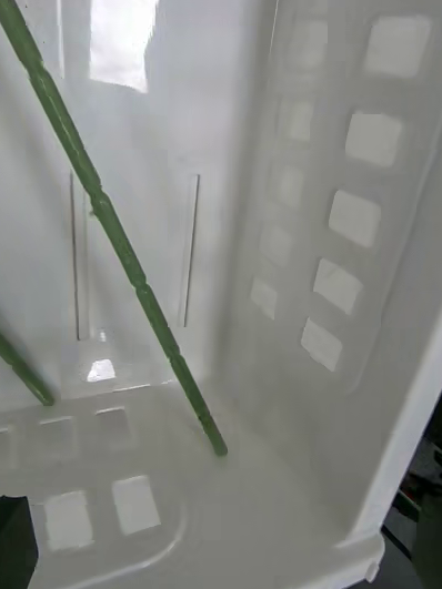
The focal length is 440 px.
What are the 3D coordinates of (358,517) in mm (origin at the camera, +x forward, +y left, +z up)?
(163, -51, -84)

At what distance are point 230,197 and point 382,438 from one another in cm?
11.3

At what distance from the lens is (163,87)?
0.16 metres

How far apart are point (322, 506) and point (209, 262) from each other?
0.376 feet

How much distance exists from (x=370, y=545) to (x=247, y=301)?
113 mm

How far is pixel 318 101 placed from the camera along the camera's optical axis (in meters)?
0.15

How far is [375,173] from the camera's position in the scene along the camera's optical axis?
0.440 feet

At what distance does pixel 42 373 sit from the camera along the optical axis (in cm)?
19.4

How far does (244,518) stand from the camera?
0.18 meters

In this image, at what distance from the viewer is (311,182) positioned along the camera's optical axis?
0.523 feet

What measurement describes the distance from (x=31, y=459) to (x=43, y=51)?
15.9 centimetres

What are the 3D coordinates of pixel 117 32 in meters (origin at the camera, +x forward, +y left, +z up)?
(0.145, 0.035, 0.088)

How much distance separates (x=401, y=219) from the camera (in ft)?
0.42

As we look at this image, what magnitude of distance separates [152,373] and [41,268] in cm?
7.7

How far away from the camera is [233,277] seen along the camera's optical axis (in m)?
0.21

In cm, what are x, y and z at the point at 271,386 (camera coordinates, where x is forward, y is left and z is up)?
(20.2, -2.3, -4.3)

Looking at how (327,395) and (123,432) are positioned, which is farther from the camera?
(123,432)

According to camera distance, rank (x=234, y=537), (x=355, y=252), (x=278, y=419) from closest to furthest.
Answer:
(x=355, y=252) < (x=234, y=537) < (x=278, y=419)

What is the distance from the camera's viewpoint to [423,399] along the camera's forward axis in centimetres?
13.9

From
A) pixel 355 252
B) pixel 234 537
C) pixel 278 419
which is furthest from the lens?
pixel 278 419

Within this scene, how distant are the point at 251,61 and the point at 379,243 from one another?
8.8 centimetres

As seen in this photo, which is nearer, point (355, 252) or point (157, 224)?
point (355, 252)

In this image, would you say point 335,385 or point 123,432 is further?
point 123,432
